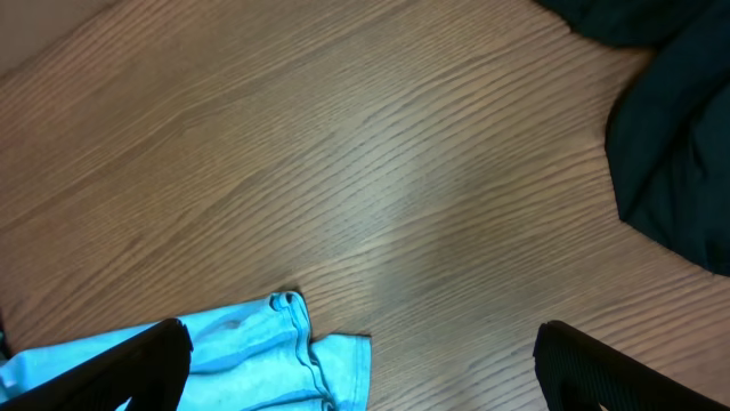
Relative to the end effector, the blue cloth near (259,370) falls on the left.
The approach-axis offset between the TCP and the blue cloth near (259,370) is 223 mm.
